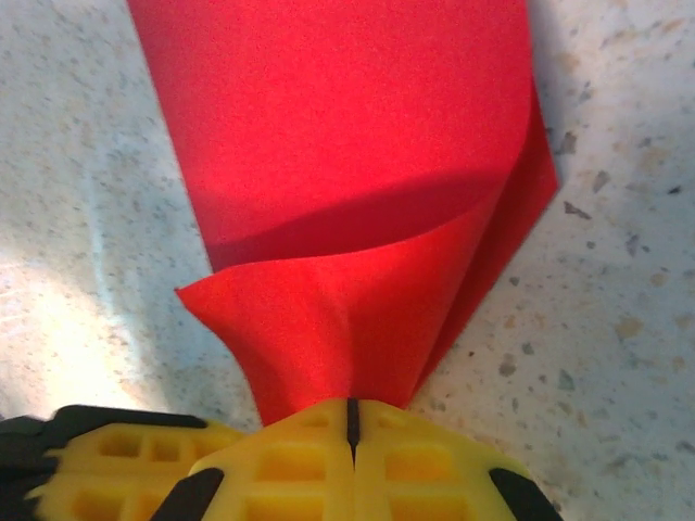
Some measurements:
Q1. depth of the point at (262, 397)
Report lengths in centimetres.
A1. Close to 12.0 centimetres.

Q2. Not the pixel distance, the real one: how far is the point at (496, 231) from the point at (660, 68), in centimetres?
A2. Just about 3.1 centimetres.

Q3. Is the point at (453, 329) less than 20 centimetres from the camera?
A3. yes

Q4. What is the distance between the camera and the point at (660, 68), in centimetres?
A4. 5.5 centimetres or so.

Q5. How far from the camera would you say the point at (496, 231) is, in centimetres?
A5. 7.3 centimetres from the camera.

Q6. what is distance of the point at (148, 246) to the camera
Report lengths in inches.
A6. The depth is 5.8 inches.

